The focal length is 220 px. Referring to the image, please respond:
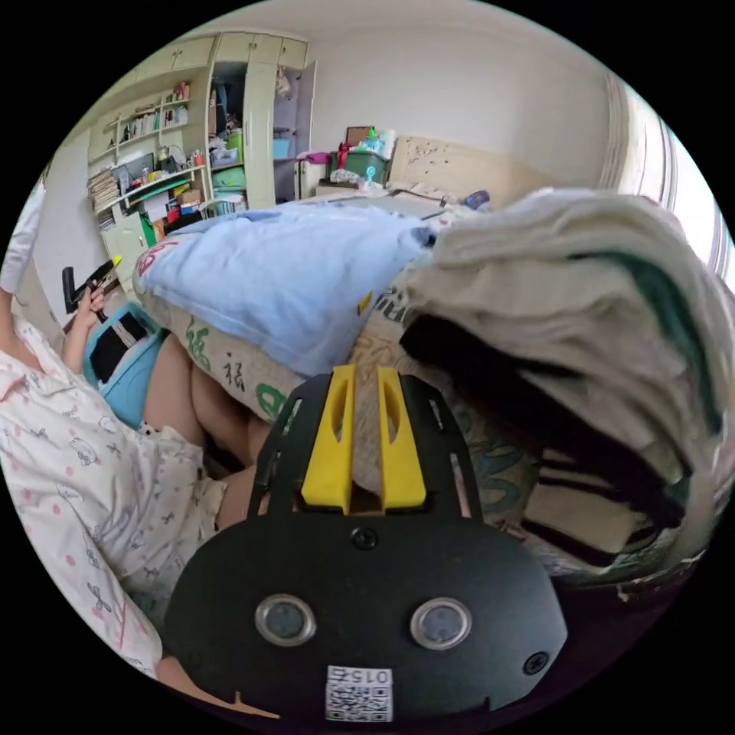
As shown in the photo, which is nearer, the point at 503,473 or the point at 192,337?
the point at 503,473

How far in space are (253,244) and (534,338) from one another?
0.604m

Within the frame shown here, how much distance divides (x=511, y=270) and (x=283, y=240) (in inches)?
21.01

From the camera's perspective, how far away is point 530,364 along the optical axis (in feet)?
0.474

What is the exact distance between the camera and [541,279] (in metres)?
0.110

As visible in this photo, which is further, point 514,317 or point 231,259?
point 231,259

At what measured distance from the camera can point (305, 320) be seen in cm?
30.5

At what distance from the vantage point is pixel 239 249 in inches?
16.98

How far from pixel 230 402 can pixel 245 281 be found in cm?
36.4

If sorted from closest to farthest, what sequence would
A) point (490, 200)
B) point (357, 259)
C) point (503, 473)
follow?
point (503, 473)
point (357, 259)
point (490, 200)

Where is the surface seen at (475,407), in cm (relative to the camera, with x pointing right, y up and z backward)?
(12.0, -4.0, -22.5)

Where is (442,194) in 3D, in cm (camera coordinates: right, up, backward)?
(77.8, 186.5, -175.3)

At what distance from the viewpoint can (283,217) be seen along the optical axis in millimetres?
638

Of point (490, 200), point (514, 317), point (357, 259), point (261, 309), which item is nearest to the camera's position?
point (514, 317)

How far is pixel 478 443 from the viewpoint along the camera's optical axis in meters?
0.226

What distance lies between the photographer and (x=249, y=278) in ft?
1.155

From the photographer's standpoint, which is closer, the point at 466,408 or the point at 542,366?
the point at 542,366

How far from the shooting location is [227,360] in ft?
1.159

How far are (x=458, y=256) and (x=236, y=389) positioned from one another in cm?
41.2

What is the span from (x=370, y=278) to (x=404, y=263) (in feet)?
0.447

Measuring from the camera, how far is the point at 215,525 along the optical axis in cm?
34.5

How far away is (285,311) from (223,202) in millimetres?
2683

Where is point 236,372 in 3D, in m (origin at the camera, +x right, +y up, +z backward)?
(-0.240, 0.000, -0.353)
